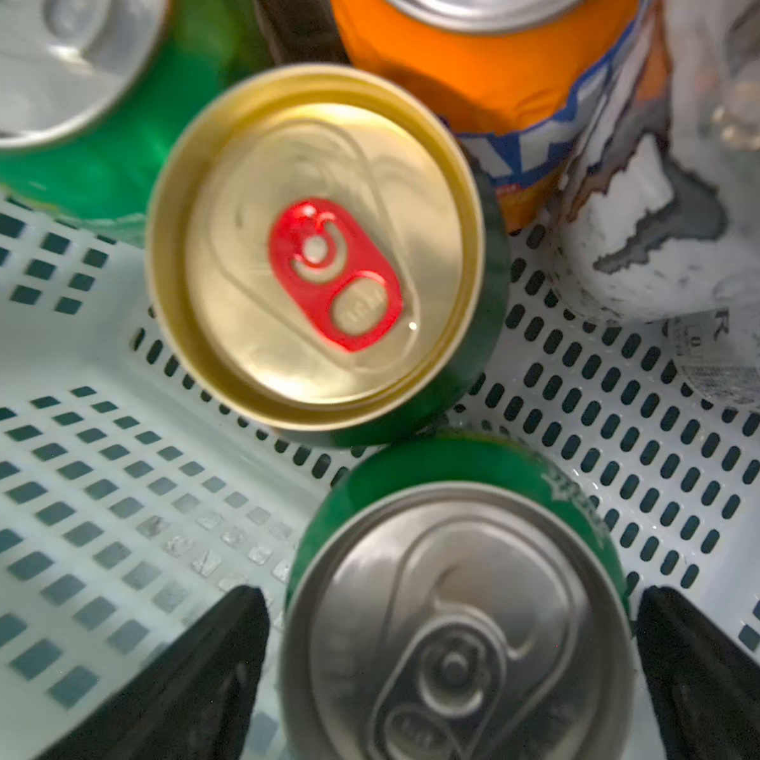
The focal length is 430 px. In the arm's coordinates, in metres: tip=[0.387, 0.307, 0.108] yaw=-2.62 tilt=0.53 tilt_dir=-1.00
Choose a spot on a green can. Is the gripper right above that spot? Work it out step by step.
Green can: pixel (458, 626)
Going straight down, the gripper lands at: (445, 614)
Error right in the picture: about 0.003 m
Error up in the picture: about 0.012 m, after correcting for the viewing angle (in raw pixels, the point is below the landing spot)
Picture right, in the arm's axes = (cos(yaw), sin(yaw)) = (cos(-2.62), sin(-2.62)) = (-0.867, -0.498)
Picture up, in the arm's axes = (-sin(yaw), cos(yaw)) = (0.498, -0.867)
Move = error right * picture right + error up * picture up = 0.003 * (-0.867, -0.498) + 0.012 * (0.498, -0.867) = (0.003, -0.012) m
Goal = tip + move = (0.387, 0.307) + (0.003, -0.012) = (0.390, 0.295) m
Length of the move = sqrt(0.003^2 + (-0.012)^2) = 0.012 m
Lined up (within 0.02 m)? 0.012 < 0.02, so yes
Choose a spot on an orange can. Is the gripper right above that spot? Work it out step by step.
Orange can: pixel (509, 67)
Going straight down, the gripper lands at: (445, 614)
Error right in the picture: about 0.012 m
Error up in the picture: about 0.101 m
Picture right, in the arm's axes = (cos(yaw), sin(yaw)) = (cos(-2.62), sin(-2.62)) = (-0.867, -0.498)
Picture up, in the arm's axes = (-sin(yaw), cos(yaw)) = (0.498, -0.867)
Move = error right * picture right + error up * picture up = 0.012 * (-0.867, -0.498) + 0.101 * (0.498, -0.867) = (0.040, -0.094) m
Goal = tip + move = (0.387, 0.307) + (0.040, -0.094) = (0.427, 0.213) m
Length of the move = sqrt(0.040^2 + (-0.094)^2) = 0.102 m
Lined up (within 0.02 m)? 0.102 >= 0.02, so no
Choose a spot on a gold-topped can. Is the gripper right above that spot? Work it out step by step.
Gold-topped can: pixel (327, 241)
Going straight down, the gripper lands at: (445, 614)
Error right in the picture: about -0.018 m
Error up in the picture: about 0.068 m
Picture right, in the arm's axes = (cos(yaw), sin(yaw)) = (cos(-2.62), sin(-2.62)) = (-0.867, -0.498)
Picture up, in the arm's axes = (-sin(yaw), cos(yaw)) = (0.498, -0.867)
Move = error right * picture right + error up * picture up = -0.018 * (-0.867, -0.498) + 0.068 * (0.498, -0.867) = (0.049, -0.050) m
Goal = tip + move = (0.387, 0.307) + (0.049, -0.050) = (0.436, 0.257) m
Length of the move = sqrt(0.049^2 + (-0.050)^2) = 0.070 m
Lined up (within 0.02 m)? 0.070 >= 0.02, so no
